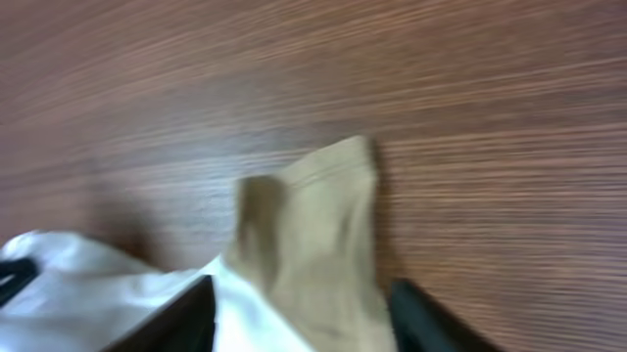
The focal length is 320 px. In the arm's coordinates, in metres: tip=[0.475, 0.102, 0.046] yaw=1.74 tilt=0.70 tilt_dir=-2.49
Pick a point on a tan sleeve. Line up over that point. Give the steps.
Tan sleeve: pixel (299, 252)
Spot straight below the gripper: (354, 270)
Gap right in the picture ≈ -0.028 m
Gap up in the picture ≈ 0.007 m
Picture right, in the arm's axes = (cos(yaw), sin(yaw)) = (cos(1.74), sin(1.74)) = (-0.168, 0.986)
Picture up, in the arm's axes = (-sin(yaw), cos(yaw)) = (-0.986, -0.168)
Move = gap right × picture right + gap up × picture up = -0.028 × (-0.168, 0.986) + 0.007 × (-0.986, -0.168) = (-0.002, -0.029) m
Target = tip + move = (0.475, 0.102) + (-0.002, -0.029) = (0.473, 0.073) m
Distance to move = √((-0.002)² + (-0.029)²) = 0.029 m
Lined up to begin with (within 0.02 m)? 0.029 ≥ 0.02, so no
